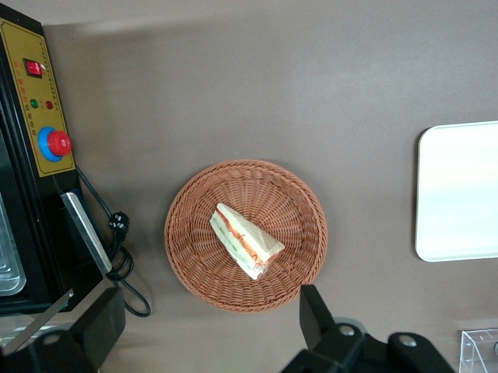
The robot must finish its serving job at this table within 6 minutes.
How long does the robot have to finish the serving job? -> It has 6 minutes to finish.
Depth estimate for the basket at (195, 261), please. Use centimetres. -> 58.9
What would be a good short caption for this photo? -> Sandwich on a table beside a machine
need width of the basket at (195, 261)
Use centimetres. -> 29.1
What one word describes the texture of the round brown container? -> Woven
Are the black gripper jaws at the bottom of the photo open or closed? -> The gripper is open.
